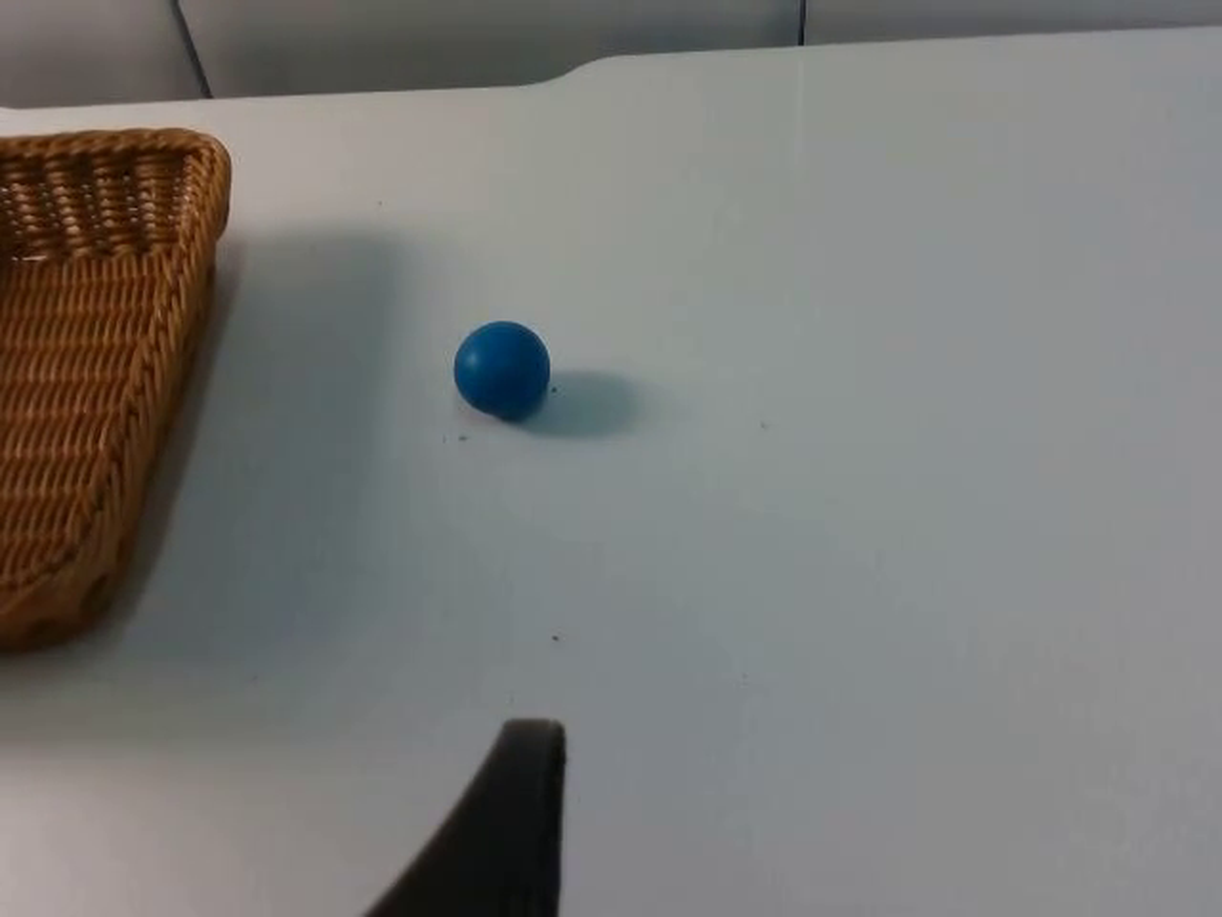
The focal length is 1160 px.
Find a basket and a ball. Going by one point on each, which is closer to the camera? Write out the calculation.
Basket: at (84, 363), depth ≈ 56.9 cm
Ball: at (501, 367), depth ≈ 50.6 cm
Depths: 50.6 < 56.9
Closer to the camera: ball
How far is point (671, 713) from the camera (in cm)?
42.9
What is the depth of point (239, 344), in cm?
58.3
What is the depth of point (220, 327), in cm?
59.3
